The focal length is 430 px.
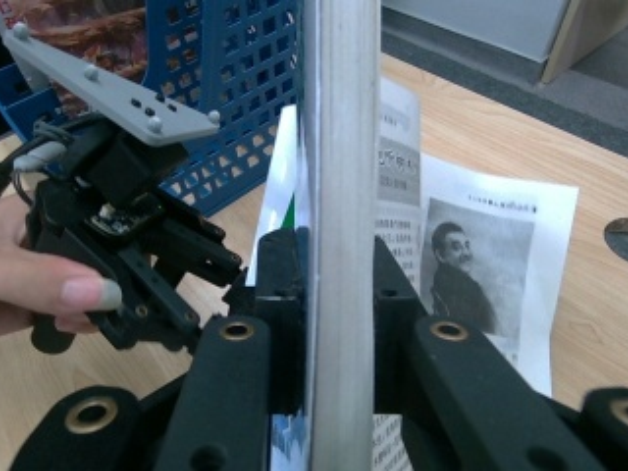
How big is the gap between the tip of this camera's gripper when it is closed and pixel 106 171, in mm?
113

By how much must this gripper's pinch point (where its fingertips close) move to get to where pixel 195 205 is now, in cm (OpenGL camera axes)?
(-10.3, 3.5, -25.1)

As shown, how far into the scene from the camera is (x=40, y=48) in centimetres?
15.5

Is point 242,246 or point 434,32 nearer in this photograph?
point 242,246

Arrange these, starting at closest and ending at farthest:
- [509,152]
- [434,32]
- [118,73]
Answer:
1. [118,73]
2. [509,152]
3. [434,32]

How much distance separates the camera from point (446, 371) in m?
0.063

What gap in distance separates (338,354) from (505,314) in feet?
0.859

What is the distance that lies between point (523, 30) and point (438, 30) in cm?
32.6

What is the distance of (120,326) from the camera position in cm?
18.0

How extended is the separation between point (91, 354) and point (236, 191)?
180 millimetres

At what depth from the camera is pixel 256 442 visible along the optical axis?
4.9 cm

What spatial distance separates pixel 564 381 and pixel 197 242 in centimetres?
24.0

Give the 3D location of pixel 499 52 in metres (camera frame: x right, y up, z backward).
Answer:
(0.634, 0.631, -1.515)

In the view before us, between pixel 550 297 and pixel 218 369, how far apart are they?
0.960 ft

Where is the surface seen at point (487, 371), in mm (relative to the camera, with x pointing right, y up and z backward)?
(25, -20, -64)

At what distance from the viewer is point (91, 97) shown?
15.4 centimetres

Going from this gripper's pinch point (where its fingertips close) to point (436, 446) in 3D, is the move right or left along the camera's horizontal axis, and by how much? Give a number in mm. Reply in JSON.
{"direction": "right", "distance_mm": 19}

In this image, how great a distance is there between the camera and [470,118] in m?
0.448

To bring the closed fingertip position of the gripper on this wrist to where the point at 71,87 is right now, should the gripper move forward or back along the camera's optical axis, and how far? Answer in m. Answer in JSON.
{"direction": "forward", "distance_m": 0.040}

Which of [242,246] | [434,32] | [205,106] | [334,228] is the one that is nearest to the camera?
[334,228]

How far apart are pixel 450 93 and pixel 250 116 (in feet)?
0.803

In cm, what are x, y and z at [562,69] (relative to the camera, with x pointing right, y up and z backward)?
(82.8, 55.6, -149.3)

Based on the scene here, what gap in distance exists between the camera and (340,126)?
61 millimetres

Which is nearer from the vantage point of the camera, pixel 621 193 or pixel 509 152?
pixel 621 193

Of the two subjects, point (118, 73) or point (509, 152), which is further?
point (509, 152)

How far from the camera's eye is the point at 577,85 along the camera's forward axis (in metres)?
1.459

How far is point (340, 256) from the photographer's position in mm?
63
